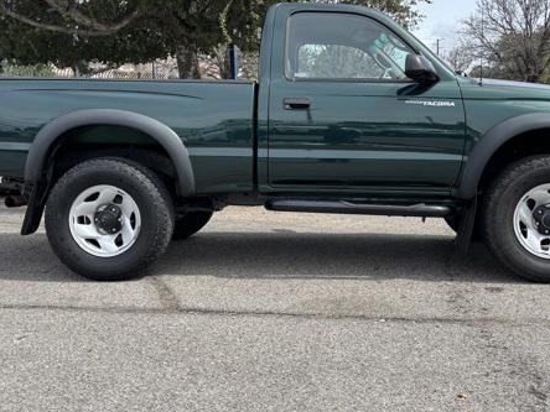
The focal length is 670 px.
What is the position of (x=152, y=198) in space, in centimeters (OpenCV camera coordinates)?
(-91, -6, 501)

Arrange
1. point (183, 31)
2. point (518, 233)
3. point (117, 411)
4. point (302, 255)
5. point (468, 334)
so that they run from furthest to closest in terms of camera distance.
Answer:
point (183, 31) → point (302, 255) → point (518, 233) → point (468, 334) → point (117, 411)

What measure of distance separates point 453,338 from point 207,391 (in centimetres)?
152

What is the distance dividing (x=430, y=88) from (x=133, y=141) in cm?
233

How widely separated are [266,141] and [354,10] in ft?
4.10

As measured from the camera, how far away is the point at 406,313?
14.2 feet

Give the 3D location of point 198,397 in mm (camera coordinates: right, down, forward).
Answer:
(-352, 888, 3141)

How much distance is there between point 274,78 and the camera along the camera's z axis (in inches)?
197

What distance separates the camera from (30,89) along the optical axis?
5093mm

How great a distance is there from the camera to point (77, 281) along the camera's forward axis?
5.23m

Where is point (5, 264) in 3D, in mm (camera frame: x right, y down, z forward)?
(-2326, 499, 5856)

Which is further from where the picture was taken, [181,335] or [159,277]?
[159,277]

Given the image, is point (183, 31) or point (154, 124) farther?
point (183, 31)

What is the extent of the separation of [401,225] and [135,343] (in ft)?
14.6

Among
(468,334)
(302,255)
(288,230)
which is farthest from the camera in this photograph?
(288,230)

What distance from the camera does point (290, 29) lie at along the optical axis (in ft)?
16.9

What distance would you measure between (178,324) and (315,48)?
7.84 ft

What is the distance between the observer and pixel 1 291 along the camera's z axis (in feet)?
16.3

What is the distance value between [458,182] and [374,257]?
1.29m

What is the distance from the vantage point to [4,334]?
402 cm

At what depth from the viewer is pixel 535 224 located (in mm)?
4979

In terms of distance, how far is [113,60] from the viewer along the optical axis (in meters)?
16.1

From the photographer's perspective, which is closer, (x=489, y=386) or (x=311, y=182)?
(x=489, y=386)
